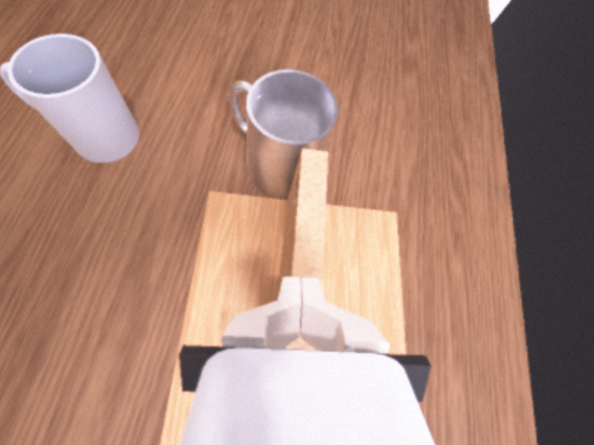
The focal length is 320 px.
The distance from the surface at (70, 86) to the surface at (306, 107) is 24.8cm.
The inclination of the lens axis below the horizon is 70°.
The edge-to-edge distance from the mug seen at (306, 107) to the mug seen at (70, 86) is 10.8cm.
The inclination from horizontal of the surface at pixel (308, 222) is 0°.
